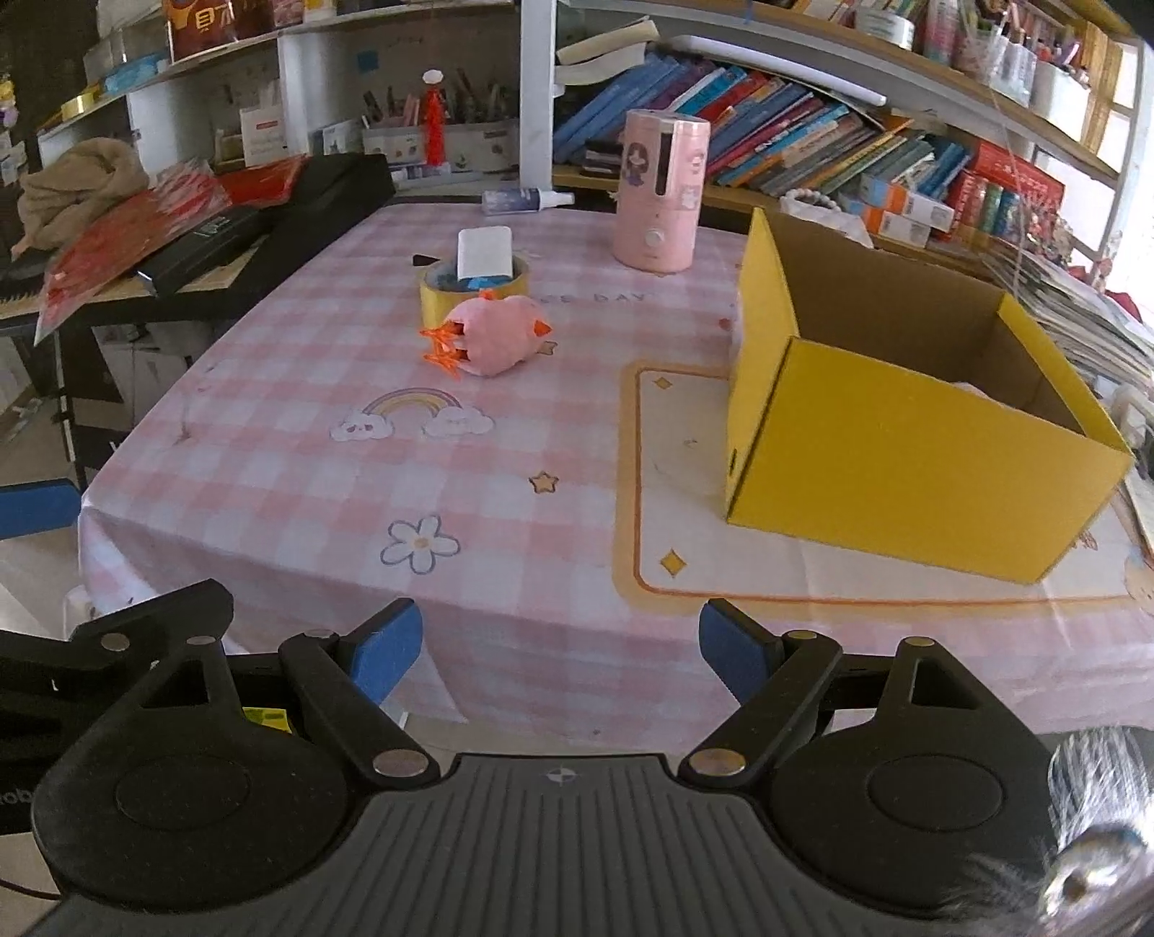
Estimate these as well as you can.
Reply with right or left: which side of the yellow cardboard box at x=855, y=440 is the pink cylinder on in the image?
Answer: left
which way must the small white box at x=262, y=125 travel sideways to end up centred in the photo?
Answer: right
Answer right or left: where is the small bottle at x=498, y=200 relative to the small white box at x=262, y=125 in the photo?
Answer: right
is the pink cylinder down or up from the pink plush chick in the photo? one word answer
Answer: up
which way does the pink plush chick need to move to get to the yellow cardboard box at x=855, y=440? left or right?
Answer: right
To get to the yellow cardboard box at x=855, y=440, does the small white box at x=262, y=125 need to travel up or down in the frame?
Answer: down
